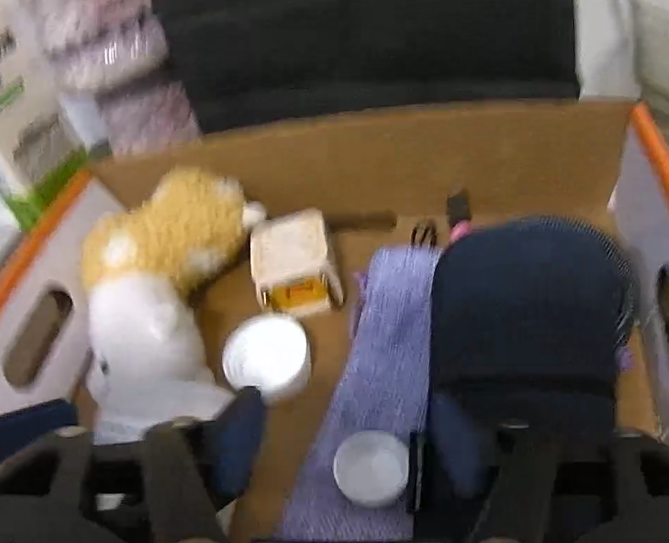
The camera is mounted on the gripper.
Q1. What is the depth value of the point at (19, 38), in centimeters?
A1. Approximately 32.8 centimeters.

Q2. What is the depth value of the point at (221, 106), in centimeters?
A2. Approximately 34.0 centimeters.

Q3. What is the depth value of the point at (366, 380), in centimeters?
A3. Approximately 21.6 centimeters.

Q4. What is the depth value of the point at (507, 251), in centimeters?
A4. Approximately 19.3 centimeters.

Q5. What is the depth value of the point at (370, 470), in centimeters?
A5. Approximately 18.6 centimeters.

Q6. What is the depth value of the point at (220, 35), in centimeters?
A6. Approximately 30.1 centimeters.

